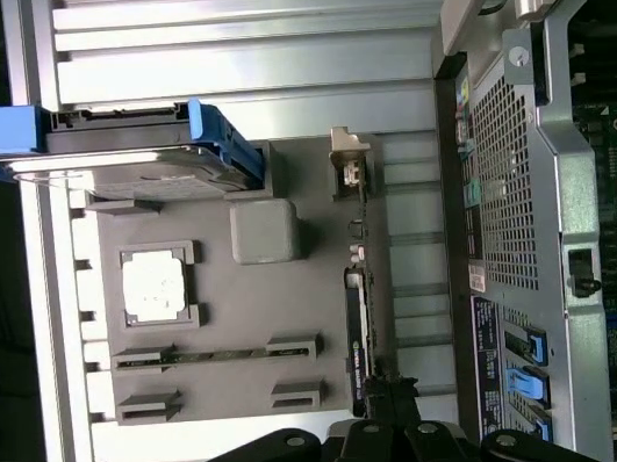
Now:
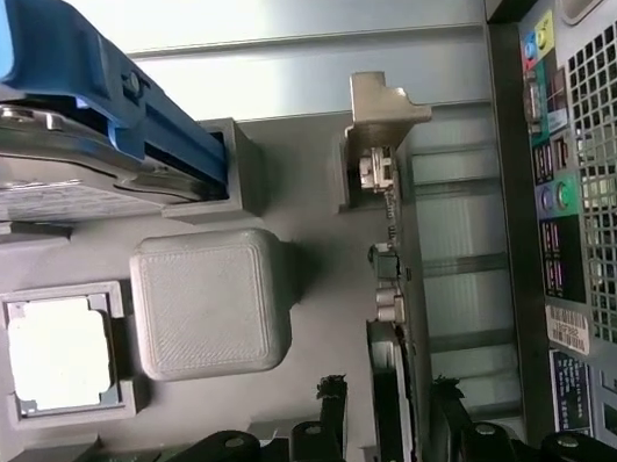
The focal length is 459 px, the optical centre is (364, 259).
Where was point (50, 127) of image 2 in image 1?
[199, 153]
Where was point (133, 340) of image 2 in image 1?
[198, 279]
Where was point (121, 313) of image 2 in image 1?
[192, 261]
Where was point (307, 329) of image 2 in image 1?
[310, 275]
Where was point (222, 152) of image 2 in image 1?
[261, 160]
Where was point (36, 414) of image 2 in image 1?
[136, 324]
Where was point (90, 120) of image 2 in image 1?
[214, 149]
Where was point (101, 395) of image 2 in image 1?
[178, 313]
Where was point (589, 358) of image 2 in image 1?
[485, 294]
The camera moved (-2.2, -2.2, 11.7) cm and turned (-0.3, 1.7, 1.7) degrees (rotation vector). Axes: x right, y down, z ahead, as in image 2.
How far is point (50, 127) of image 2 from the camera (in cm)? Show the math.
Same point in image 1: (199, 153)
Lens distortion: small
With the camera's turn undone = (199, 153) rotated by (0.3, -1.7, -1.7) degrees = (180, 154)
Shift in x = 180 - 50 = 130 px
Pixels from centre = 180 - 364 = -184 px
Depth = (focal length * move right - pixels from centre * move ahead) / shift = (459 * (-2.2) - (-184) * 11.7) / 130 = (-1009.8 - (-2152.8)) / 130 = 1143 / 130 = 8.8 cm
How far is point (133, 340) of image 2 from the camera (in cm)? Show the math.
Same point in image 1: (198, 279)
Lens distortion: small
With the camera's turn undone = (198, 279) rotated by (0.3, -1.7, -1.7) degrees = (183, 282)
Shift in y = 282 - 340 = -58 px
Pixels from centre = 282 - 259 = 23 px
Depth = (focal length * move down - pixels from centre * move ahead) / shift = (459 * (-2.2) - 23 * 11.7) / (-58) = (-1009.8 - 269.1) / (-58) = -1278.9 / (-58) = 22.1 cm
